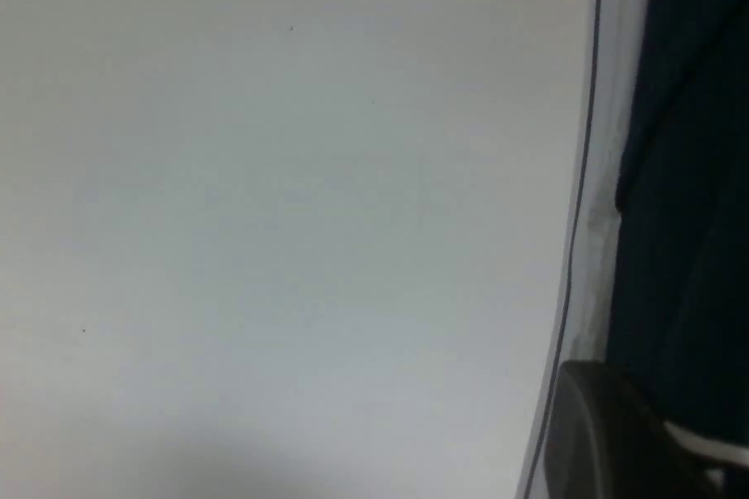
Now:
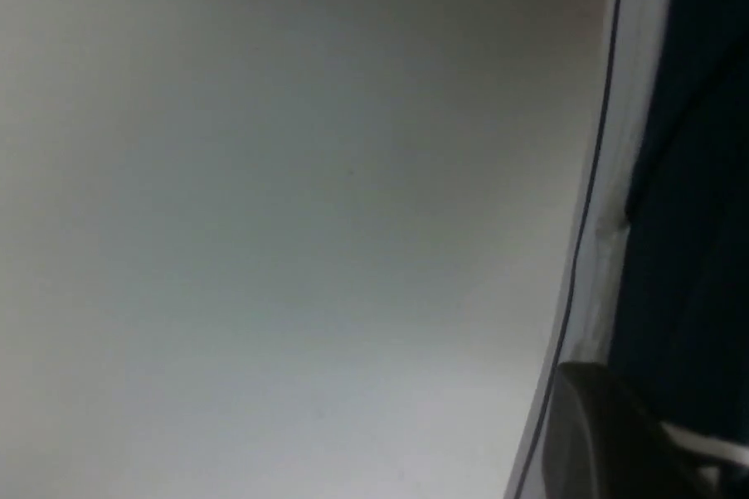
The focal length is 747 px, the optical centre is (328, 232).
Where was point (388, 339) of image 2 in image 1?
hidden
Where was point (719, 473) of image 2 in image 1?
on the gripper
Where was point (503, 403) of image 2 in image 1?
out of view
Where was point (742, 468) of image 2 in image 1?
on the gripper
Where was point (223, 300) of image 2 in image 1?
hidden
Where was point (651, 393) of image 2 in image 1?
on the gripper
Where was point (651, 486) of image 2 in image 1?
on the gripper
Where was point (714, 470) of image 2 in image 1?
on the gripper
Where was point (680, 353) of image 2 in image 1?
on the gripper
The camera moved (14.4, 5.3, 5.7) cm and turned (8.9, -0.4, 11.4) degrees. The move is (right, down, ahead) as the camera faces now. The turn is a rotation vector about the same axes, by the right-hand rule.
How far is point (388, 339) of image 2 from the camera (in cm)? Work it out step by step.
In image 1: hidden, so can't triangulate
Depth by eye ≈ 21.8 cm
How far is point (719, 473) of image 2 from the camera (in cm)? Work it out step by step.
In image 1: it moves with the camera, so can't triangulate
Depth by eye ≈ 9.1 cm
